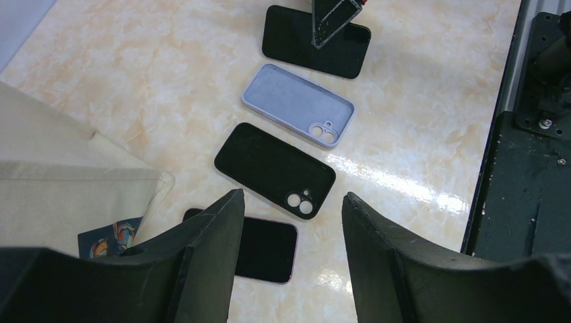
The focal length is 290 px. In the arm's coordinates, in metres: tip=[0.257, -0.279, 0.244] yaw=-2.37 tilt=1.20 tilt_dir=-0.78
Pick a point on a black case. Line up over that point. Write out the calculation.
Black case: at (260, 161)
Where the gripper would land: (301, 235)
Gap right in the picture ≈ -0.053 m
Gap up in the picture ≈ 0.095 m
Picture right, in the arm's axes = (cos(yaw), sin(yaw)) = (cos(-2.37), sin(-2.37)) = (-0.717, -0.697)
Picture up, in the arm's axes = (-sin(yaw), cos(yaw)) = (0.697, -0.717)
Move = gap right × picture right + gap up × picture up = -0.053 × (-0.717, -0.697) + 0.095 × (0.697, -0.717) = (0.104, -0.031) m
Target = tip + move = (0.257, -0.279) + (0.104, -0.031) = (0.361, -0.310) m
Distance to move = √(0.104² + (-0.031)²) = 0.109 m
Lined up already (within 0.02 m)? 0.109 ≥ 0.02, so no
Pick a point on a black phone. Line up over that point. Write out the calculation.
Black phone: at (266, 254)
Where the gripper would land: (301, 235)
Gap right in the picture ≈ -0.042 m
Gap up in the picture ≈ -0.023 m
Picture right, in the arm's axes = (cos(yaw), sin(yaw)) = (cos(-2.37), sin(-2.37)) = (-0.717, -0.697)
Picture up, in the arm's axes = (-sin(yaw), cos(yaw)) = (0.697, -0.717)
Move = gap right × picture right + gap up × picture up = -0.042 × (-0.717, -0.697) + (-0.023) × (0.697, -0.717) = (0.014, 0.046) m
Target = tip + move = (0.257, -0.279) + (0.014, 0.046) = (0.271, -0.233) m
Distance to move = √(0.014² + 0.046²) = 0.048 m
Lined up already (within 0.02 m)? 0.048 ≥ 0.02, so no
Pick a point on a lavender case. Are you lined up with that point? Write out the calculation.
Lavender case: at (282, 95)
Where the gripper would land: (301, 235)
Gap right in the picture ≈ -0.025 m
Gap up in the picture ≈ 0.193 m
Picture right, in the arm's axes = (cos(yaw), sin(yaw)) = (cos(-2.37), sin(-2.37)) = (-0.717, -0.697)
Picture up, in the arm's axes = (-sin(yaw), cos(yaw)) = (0.697, -0.717)
Move = gap right × picture right + gap up × picture up = -0.025 × (-0.717, -0.697) + 0.193 × (0.697, -0.717) = (0.152, -0.121) m
Target = tip + move = (0.257, -0.279) + (0.152, -0.121) = (0.409, -0.400) m
Distance to move = √(0.152² + (-0.121)²) = 0.194 m
Lined up (within 0.02 m)? 0.194 ≥ 0.02, so no
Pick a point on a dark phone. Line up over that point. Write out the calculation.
Dark phone: at (336, 60)
Where the gripper would land: (301, 235)
Gap right in the picture ≈ 0.054 m
Gap up in the picture ≈ 0.242 m
Picture right, in the arm's axes = (cos(yaw), sin(yaw)) = (cos(-2.37), sin(-2.37)) = (-0.717, -0.697)
Picture up, in the arm's axes = (-sin(yaw), cos(yaw)) = (0.697, -0.717)
Move = gap right × picture right + gap up × picture up = 0.054 × (-0.717, -0.697) + 0.242 × (0.697, -0.717) = (0.130, -0.211) m
Target = tip + move = (0.257, -0.279) + (0.130, -0.211) = (0.387, -0.490) m
Distance to move = √(0.130² + (-0.211)²) = 0.248 m
Lined up already (within 0.02 m)? 0.248 ≥ 0.02, so no
